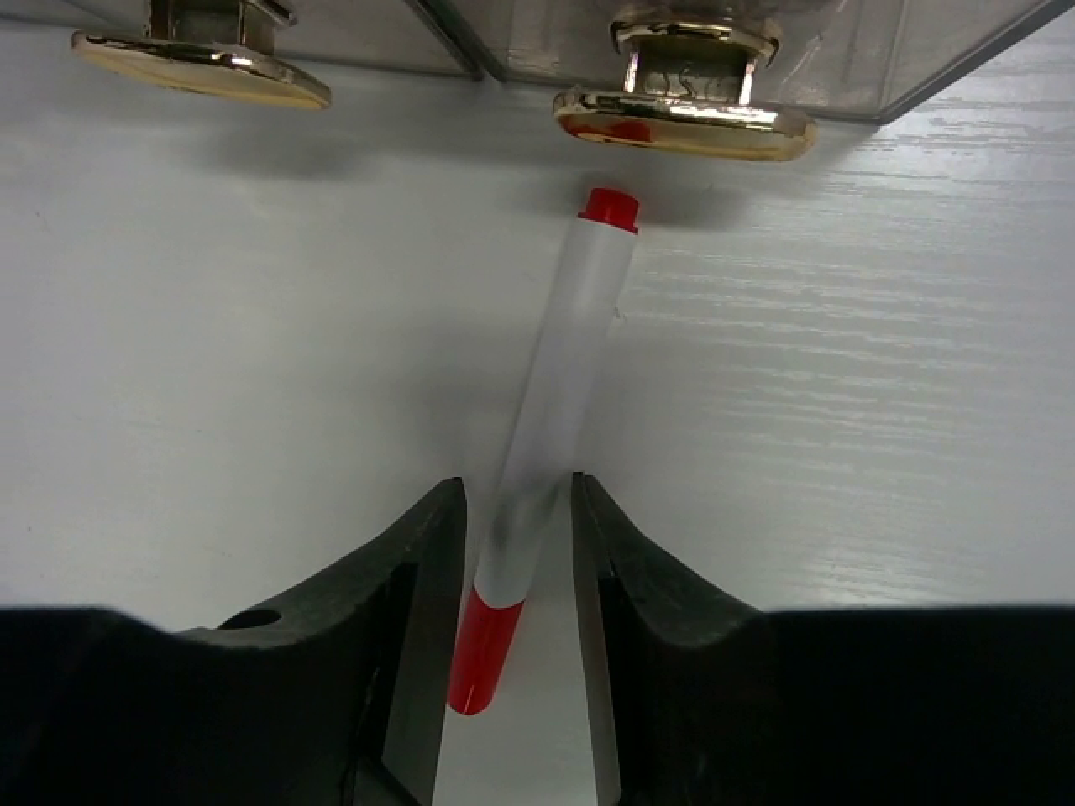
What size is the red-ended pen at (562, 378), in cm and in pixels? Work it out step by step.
Real size ~ 12.6 cm
Edge pixels: (470, 713), (614, 190)
Size in the image = sqrt((614 - 470)**2 + (713 - 190)**2) = 542 px
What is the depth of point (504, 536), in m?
0.154
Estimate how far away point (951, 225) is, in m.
0.129
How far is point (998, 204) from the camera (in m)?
0.127
